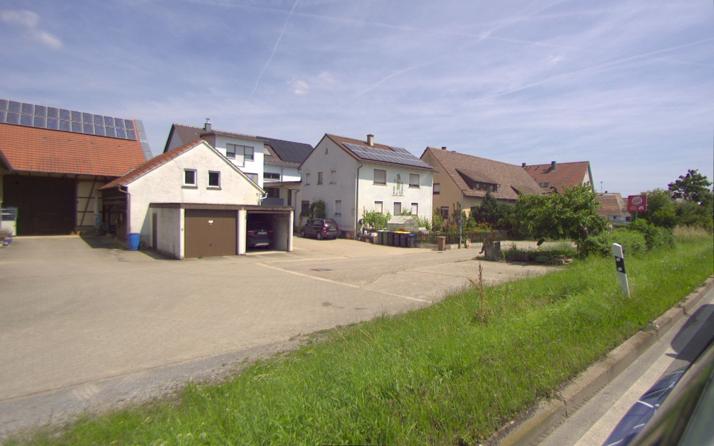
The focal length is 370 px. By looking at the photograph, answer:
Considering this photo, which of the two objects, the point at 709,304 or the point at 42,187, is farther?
the point at 42,187

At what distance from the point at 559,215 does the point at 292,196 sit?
27.7 metres

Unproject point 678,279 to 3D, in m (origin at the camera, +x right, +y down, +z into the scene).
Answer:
(7.17, 1.29, 8.11)

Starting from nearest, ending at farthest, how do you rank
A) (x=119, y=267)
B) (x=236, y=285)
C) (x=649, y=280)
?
(x=649, y=280) < (x=236, y=285) < (x=119, y=267)

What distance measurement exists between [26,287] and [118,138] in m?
27.6

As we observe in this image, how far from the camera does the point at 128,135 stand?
33720 millimetres

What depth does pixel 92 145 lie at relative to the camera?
30.7 m

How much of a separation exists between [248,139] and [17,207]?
1867 cm

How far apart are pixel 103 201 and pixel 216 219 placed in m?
16.3

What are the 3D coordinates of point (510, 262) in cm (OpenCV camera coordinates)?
(749, 201, 1749)

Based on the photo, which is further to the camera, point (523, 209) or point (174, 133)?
point (174, 133)

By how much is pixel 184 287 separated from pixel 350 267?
23.3ft

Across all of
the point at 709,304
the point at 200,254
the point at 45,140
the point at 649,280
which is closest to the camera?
the point at 709,304

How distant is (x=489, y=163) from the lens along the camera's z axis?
53.3 metres

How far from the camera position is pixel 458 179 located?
43.2 m

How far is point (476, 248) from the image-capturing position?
2625 cm

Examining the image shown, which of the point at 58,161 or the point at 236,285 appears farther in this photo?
the point at 58,161

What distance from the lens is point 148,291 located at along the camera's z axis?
9.55 metres

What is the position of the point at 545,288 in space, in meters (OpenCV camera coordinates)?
(4.60, 1.61, 8.78)

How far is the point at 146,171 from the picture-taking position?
21124 mm

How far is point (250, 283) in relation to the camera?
36.7 ft

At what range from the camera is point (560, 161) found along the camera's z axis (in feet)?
227

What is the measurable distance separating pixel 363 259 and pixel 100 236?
71.0 feet
